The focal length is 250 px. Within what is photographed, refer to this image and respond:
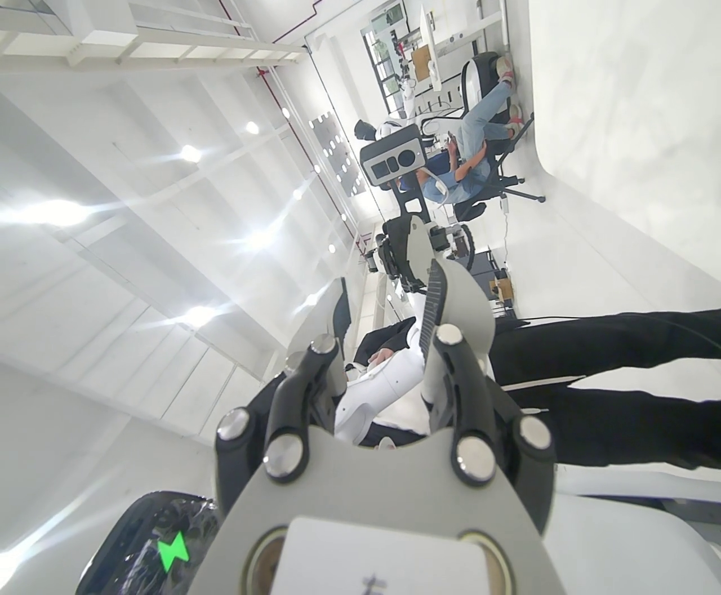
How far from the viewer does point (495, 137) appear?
215.5 centimetres

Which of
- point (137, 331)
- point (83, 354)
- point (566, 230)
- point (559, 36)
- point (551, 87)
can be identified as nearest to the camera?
point (559, 36)

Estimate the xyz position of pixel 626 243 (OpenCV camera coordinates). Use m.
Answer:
(1.321, -0.187, 1.356)

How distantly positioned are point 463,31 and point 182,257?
180.62 inches

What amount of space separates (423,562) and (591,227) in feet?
6.90

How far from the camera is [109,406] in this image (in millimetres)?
3557

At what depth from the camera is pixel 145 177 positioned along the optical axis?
12.479 feet

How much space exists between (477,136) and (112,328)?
209.86 inches

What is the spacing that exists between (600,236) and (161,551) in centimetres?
217.2

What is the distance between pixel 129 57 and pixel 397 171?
19.924 feet

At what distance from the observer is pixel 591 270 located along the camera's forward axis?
1.75m

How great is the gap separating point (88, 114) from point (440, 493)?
5748 mm

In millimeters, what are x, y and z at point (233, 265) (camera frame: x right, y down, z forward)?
(-2703, -230, 4550)

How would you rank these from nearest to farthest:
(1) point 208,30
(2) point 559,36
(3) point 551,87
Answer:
(2) point 559,36 < (3) point 551,87 < (1) point 208,30

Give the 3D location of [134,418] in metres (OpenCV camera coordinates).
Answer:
(-3.639, 2.071, 3.696)

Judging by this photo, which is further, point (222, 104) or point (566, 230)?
point (222, 104)

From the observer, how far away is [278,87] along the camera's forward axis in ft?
19.89

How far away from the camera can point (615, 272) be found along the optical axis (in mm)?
1508

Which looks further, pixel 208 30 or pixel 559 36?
pixel 208 30

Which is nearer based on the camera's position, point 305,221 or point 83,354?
point 83,354

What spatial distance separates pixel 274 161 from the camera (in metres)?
5.71

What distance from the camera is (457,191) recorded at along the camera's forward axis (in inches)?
88.67

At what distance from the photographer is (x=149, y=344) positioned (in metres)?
3.93
